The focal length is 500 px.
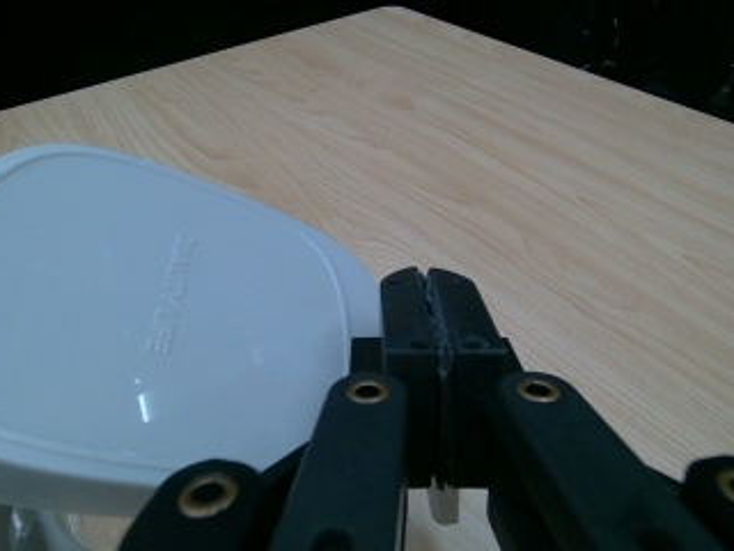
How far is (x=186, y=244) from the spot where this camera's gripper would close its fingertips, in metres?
0.063

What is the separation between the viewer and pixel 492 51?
0.533 meters

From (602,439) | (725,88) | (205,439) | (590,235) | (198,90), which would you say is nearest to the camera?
(602,439)

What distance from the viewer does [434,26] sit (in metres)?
0.595

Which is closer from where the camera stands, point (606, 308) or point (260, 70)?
point (606, 308)

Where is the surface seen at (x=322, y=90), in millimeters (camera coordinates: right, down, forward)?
(-42, -176, 476)

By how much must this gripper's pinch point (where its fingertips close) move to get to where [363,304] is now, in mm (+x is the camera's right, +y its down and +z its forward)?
(-13, 1, 24)

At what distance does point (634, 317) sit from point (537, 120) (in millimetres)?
221

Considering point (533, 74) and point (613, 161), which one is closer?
point (613, 161)

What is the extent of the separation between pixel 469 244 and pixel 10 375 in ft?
0.848

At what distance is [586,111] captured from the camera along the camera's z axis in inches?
16.83

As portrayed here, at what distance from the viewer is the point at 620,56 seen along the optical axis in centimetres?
171.4

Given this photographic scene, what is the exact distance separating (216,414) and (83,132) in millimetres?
433

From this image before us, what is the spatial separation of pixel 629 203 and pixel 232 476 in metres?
0.342

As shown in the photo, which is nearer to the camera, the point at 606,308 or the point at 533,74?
the point at 606,308

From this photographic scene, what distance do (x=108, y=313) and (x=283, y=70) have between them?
1.557 feet

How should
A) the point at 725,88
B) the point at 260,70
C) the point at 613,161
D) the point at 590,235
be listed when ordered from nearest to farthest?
the point at 590,235 → the point at 613,161 → the point at 260,70 → the point at 725,88

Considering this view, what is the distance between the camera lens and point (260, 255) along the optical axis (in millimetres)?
141

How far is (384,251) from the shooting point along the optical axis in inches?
12.06

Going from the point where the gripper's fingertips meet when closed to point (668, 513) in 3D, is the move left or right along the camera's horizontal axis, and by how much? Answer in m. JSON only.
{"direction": "right", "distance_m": 0.017}

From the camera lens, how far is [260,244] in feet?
0.479

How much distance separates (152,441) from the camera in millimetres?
85

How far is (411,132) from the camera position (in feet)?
1.350

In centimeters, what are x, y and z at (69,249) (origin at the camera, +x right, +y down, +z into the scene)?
(-6.1, -0.5, 10.3)

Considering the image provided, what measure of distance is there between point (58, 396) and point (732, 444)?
24.7 centimetres

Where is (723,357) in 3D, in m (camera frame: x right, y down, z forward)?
(0.175, 0.040, 0.238)

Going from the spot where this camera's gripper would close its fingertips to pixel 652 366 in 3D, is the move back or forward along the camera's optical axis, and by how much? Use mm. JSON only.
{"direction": "forward", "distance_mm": 125}
